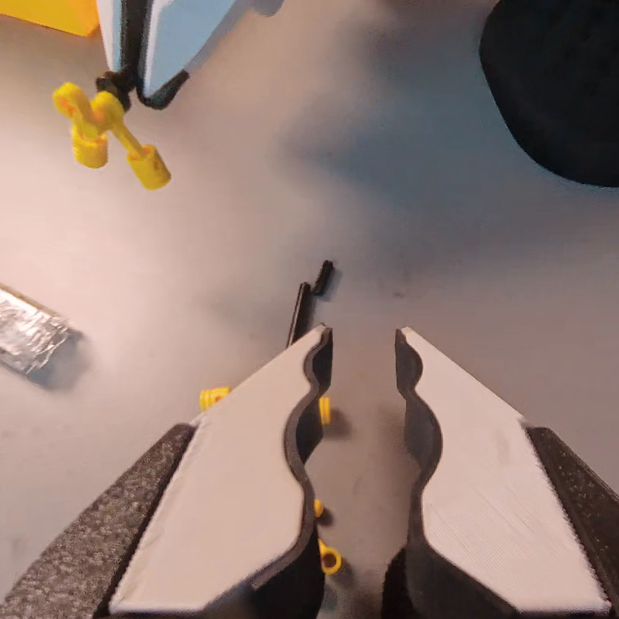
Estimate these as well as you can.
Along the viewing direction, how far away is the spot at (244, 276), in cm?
It's 20.1 centimeters away.
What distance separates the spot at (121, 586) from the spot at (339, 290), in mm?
It's about 142 millimeters.
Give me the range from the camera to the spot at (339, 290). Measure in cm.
Its depth is about 19.4 centimeters.
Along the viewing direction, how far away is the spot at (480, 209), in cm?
About 20.6 centimeters from the camera.
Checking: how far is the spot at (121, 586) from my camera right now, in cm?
Roughly 6.5 centimeters.
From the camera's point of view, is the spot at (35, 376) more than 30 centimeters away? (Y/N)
N
